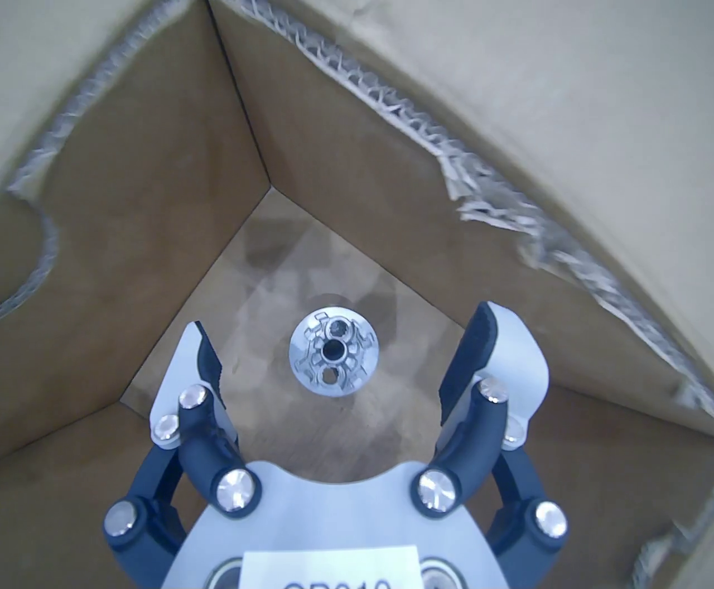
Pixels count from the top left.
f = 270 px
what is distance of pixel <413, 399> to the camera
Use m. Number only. 0.238
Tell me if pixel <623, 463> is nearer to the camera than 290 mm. Yes.
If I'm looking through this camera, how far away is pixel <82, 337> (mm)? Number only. 130
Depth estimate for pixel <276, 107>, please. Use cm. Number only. 11.7
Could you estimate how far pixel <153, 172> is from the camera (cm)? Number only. 10.9
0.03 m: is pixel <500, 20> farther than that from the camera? Yes.
